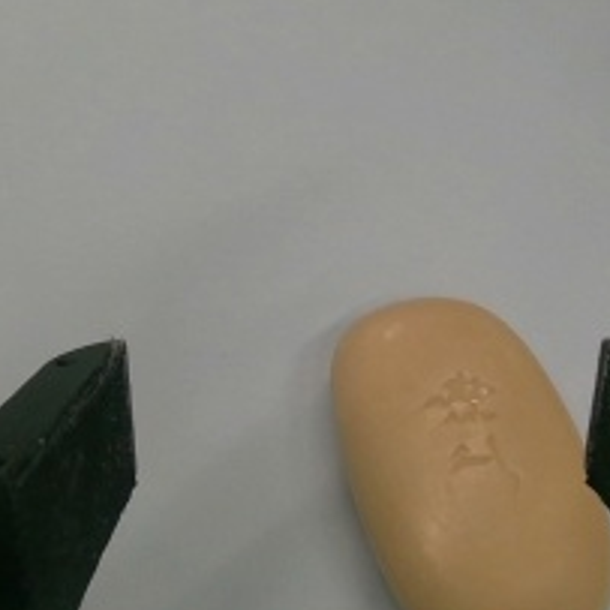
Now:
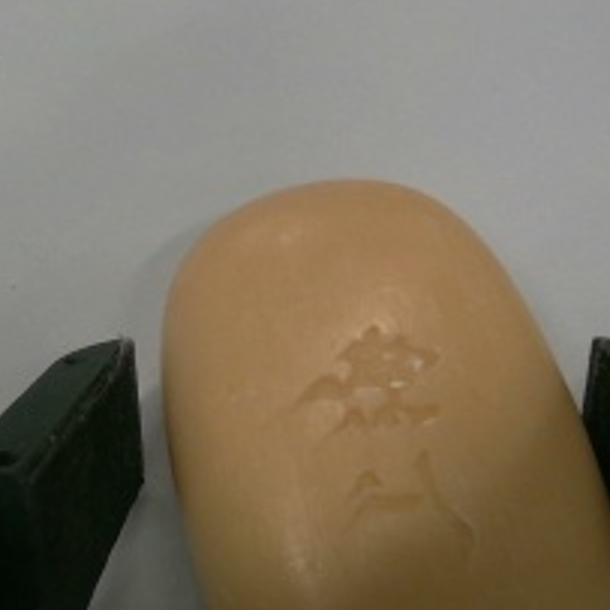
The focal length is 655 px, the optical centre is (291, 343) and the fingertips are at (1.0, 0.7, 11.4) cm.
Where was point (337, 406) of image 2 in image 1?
[442, 411]
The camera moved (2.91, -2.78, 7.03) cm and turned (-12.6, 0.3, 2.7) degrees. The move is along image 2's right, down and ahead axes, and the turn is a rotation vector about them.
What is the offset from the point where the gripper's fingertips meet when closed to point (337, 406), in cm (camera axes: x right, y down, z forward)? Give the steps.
In image 1: (442, 411)
Lens distortion: small
Corrected for the turn = (442, 411) rotated by (12.6, -0.3, -2.7) degrees = (438, 259)
Shift in y = 259 - 406 = -147 px
Pixels from centre = 259 - 343 = -84 px
Depth = (focal length * move down - pixels from centre * move ahead) / shift = (655 * (-2.78) - (-84) * 7.03) / (-147) = (-1820.9 - (-590.52)) / (-147) = -1230.38 / (-147) = 8.4 cm
Right of the camera = (x - centre x) * depth / focal length = (337 - 291) * 8.4 / 655 = 0.6 cm
Down from the camera = (y - centre y) * depth / focal length = (406 - 343) * 8.4 / 655 = 0.8 cm
Offset = (right, down, depth) - fingertips = (0.6, 0.8, 8.4) - (1.0, 0.7, 11.4) = (-0.4, 0.1, -3.0) cm
If I closed now, would that point be between the fingertips? maybe
